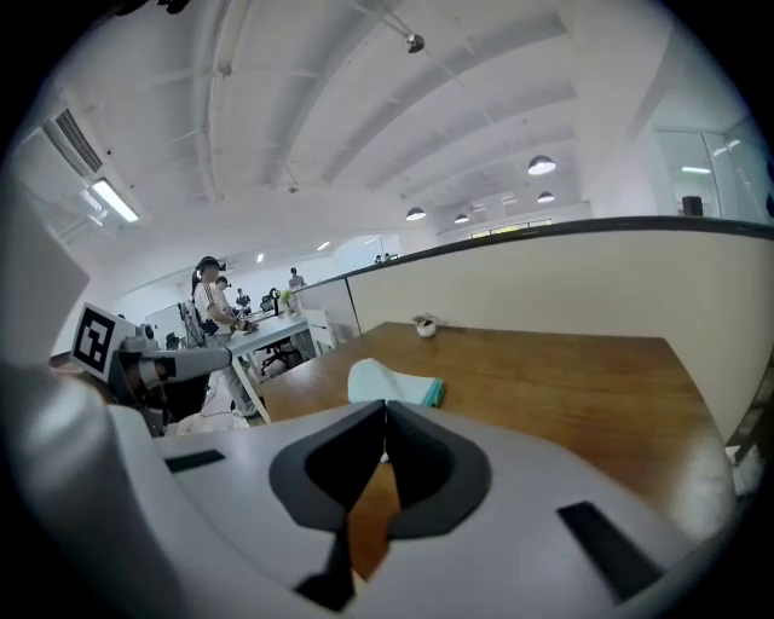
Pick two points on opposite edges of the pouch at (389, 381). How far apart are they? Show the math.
Actual span ≈ 19.4 cm
Opposite edges: (348, 379), (443, 385)
Apparent span = √((443 - 348)² + (385 - 379)²) = 95 px
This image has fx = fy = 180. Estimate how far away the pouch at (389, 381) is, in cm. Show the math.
Depth = focal length · actual span / apparent span = 180 · 19.4 / 95 = 36.8 cm
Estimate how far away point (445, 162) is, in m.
3.624
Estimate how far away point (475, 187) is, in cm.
452.3
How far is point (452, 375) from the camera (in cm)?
37.3
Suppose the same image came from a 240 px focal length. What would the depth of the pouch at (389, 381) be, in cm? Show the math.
Depth = focal length · actual span / apparent span = 240 · 19.4 / 95 = 49.0 cm
